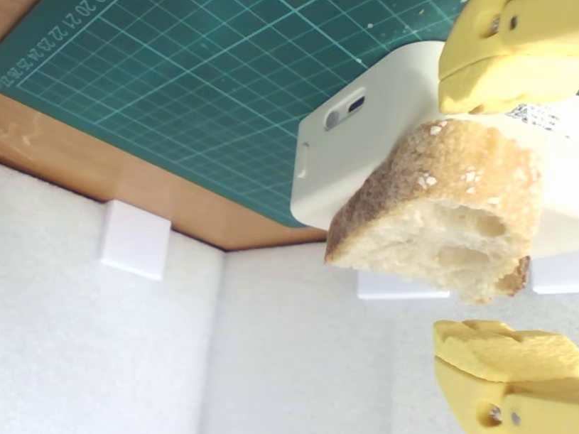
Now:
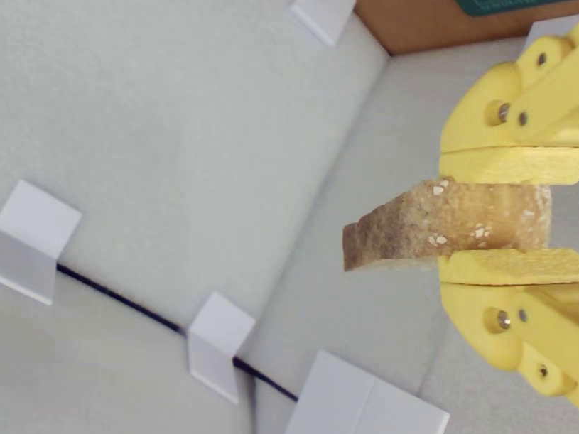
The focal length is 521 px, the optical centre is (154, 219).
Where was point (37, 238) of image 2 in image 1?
out of view
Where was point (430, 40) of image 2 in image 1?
[255, 241]
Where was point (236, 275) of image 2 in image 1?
out of view
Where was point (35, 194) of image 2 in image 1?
out of view
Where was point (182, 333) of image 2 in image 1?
out of view
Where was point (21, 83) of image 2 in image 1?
out of view
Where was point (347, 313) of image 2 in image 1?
out of view
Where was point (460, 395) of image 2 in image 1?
out of view
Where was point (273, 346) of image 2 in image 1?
out of view
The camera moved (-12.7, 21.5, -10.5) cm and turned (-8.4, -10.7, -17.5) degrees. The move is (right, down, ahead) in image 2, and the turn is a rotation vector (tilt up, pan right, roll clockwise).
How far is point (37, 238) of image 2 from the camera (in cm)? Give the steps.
Same point in image 1: out of view, so can't triangulate
Depth by eye ≈ 54.5 cm
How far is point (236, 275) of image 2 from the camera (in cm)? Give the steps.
Same point in image 1: out of view, so can't triangulate
Depth by eye ≈ 66.3 cm
